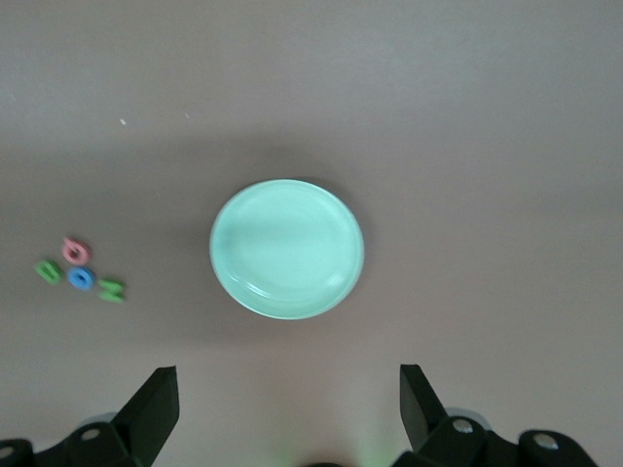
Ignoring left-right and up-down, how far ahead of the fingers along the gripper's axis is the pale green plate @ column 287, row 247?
Ignoring sideways offset, the pale green plate @ column 287, row 247 is ahead of the fingertips along the approach axis by 354 mm.
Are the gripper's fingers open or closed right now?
The gripper is open, with its two black fingers wide apart.
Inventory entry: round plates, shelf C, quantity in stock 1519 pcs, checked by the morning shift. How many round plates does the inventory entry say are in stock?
1519 pcs
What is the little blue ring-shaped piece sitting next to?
Small pink and green pieces
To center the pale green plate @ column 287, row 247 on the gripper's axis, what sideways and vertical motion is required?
To line the gripper up with the pale green plate @ column 287, row 247, it should move 21 mm left and 2 mm up.
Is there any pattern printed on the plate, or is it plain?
The plate is plain, with a smooth, slightly shiny surface.
